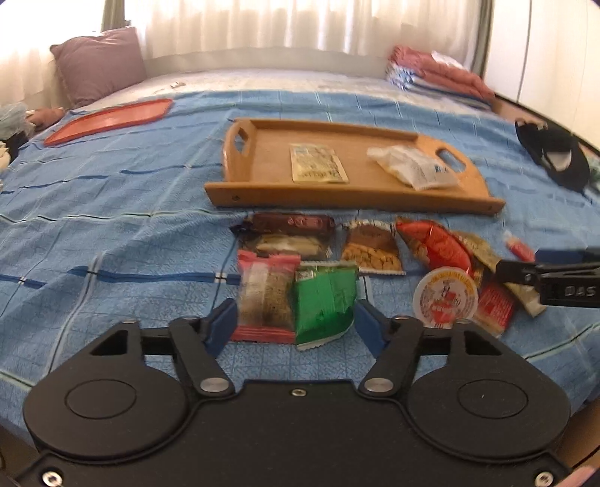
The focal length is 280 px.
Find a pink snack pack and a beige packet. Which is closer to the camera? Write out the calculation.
Pink snack pack: at (266, 296), depth ≈ 17.3 cm
Beige packet: at (317, 163), depth ≈ 35.1 cm
Comparison: 17.3 < 35.1
Answer: pink snack pack
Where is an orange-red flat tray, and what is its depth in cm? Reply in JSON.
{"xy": [109, 120], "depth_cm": 56.5}
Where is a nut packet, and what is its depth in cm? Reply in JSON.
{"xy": [371, 244], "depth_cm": 23.1}
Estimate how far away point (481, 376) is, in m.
0.055
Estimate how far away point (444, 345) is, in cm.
8.2
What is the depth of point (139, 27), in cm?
113.9
